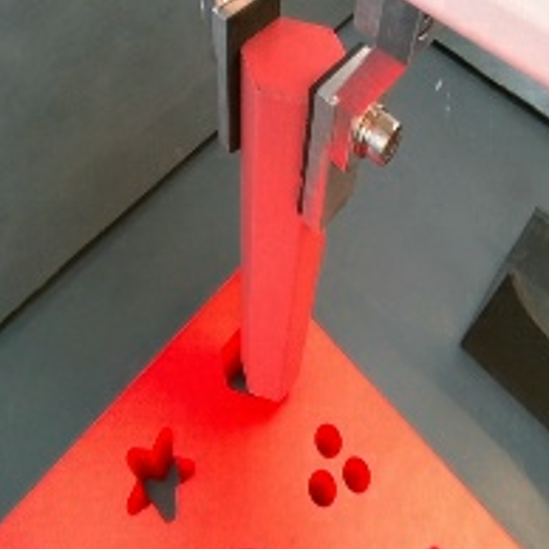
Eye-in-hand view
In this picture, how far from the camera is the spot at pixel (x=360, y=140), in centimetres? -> 11.3
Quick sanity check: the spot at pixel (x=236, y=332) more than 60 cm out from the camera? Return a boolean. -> False
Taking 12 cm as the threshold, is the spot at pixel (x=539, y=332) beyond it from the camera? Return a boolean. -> True
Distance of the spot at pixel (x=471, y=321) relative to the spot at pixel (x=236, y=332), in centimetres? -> 19.0
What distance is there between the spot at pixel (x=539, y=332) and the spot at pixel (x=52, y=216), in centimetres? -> 33.7
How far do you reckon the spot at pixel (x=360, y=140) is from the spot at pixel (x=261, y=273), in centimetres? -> 7.0
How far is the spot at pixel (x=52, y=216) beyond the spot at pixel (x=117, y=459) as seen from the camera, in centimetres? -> 8.5
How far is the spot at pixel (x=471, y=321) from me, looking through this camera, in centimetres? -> 34.8
